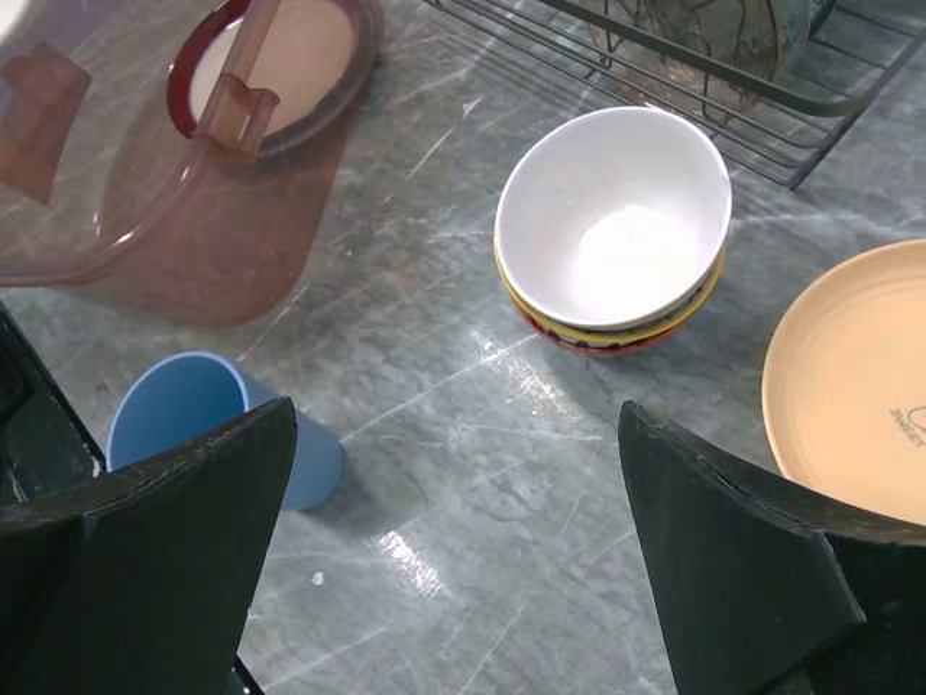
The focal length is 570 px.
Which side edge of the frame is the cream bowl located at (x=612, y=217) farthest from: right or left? Left.
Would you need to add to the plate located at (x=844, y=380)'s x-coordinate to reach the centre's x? No.
